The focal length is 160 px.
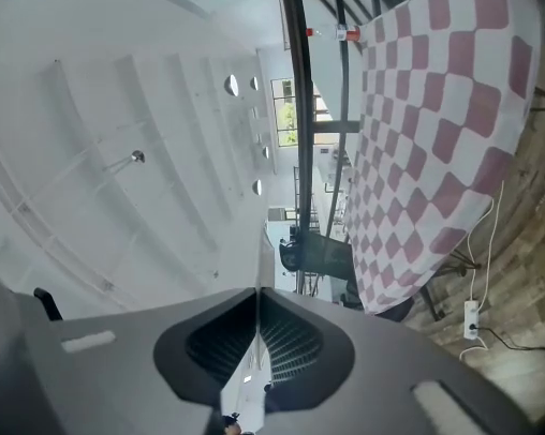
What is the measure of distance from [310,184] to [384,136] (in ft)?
1.886

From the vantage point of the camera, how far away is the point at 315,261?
4.281 ft

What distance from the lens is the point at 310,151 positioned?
87.5 cm

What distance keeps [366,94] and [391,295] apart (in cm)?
79.6

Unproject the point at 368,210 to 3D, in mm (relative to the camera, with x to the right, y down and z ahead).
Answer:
(443, -30, 697)

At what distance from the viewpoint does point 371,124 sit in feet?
1.848

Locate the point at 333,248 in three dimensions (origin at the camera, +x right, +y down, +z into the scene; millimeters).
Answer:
(441, 223, 1146)

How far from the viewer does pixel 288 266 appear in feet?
4.564

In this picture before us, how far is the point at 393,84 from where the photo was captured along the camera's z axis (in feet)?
1.164

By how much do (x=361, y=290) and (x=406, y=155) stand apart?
66.2 cm

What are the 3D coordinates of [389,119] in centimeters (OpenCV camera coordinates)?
(39.8, -32.3, 43.0)

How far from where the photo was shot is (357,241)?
0.833m

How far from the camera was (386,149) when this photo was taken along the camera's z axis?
0.492 meters

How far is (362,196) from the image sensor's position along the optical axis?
762 mm

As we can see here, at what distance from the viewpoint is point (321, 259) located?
1.265 meters

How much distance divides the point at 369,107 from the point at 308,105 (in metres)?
0.289
